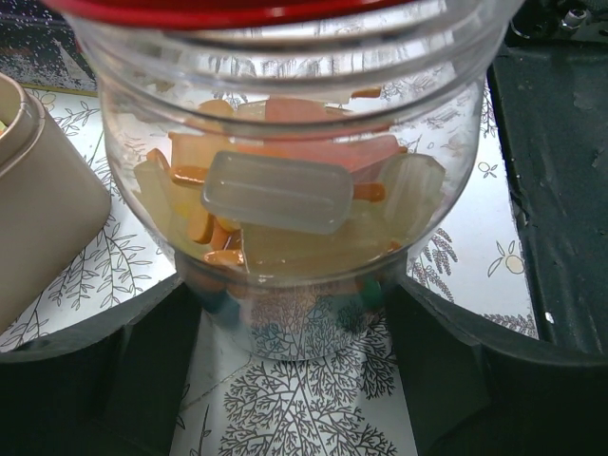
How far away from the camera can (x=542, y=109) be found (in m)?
0.205

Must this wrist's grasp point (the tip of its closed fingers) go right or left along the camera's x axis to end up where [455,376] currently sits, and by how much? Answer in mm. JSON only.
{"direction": "right", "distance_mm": 37}

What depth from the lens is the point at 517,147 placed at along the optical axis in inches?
7.59

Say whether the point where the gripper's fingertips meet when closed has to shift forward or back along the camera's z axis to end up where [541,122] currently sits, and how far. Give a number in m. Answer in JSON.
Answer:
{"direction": "forward", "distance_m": 0.052}

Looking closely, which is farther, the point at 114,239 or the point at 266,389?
the point at 114,239

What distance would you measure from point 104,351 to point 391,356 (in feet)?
0.336

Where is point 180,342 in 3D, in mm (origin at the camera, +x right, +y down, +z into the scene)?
(-37, 36, 120)

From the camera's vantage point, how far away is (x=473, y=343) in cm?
7.5

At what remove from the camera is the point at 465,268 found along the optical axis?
0.516ft

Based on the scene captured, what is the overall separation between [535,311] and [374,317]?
2.71 inches

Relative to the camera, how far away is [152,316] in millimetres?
97

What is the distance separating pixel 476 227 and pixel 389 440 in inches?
3.80

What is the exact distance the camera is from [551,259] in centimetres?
16.3

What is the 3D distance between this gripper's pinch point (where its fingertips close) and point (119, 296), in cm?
7.1

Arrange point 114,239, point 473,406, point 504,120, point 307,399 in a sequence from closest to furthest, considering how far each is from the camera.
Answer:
point 473,406, point 307,399, point 114,239, point 504,120

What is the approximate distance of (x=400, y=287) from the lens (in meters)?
0.125

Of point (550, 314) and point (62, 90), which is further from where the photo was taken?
point (62, 90)

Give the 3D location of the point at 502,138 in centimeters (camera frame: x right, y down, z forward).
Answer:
(10.9, -4.9, 19.5)

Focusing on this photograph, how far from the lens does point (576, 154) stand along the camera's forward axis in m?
0.190

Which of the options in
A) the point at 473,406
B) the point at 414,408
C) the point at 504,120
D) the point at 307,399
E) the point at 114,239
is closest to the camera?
the point at 473,406

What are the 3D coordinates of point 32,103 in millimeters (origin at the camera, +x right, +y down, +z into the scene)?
(-89, -43, 123)

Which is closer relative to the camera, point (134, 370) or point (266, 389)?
point (134, 370)

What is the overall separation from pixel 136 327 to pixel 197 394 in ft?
0.194

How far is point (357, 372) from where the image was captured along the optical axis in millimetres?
137

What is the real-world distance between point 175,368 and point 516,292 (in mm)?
134

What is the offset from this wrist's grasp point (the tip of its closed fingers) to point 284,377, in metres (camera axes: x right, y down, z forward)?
(-0.003, 0.036, -0.013)

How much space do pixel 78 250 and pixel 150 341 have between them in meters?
0.085
